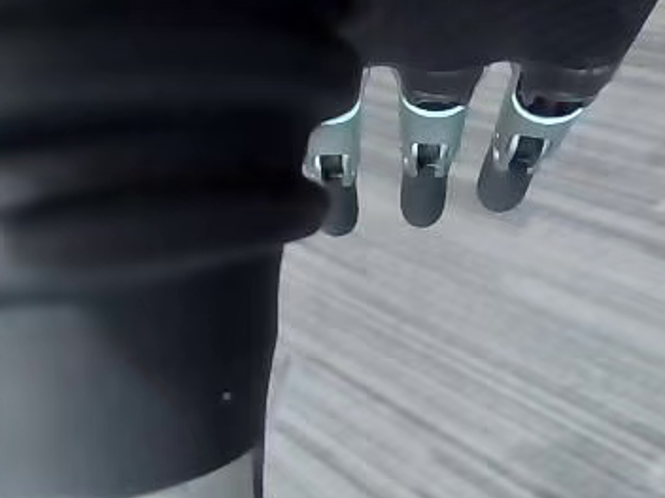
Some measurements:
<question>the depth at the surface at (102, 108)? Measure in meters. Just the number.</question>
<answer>0.049</answer>
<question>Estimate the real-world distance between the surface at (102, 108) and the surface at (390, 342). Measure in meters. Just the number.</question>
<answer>0.678</answer>
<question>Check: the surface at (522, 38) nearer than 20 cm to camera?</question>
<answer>Yep</answer>
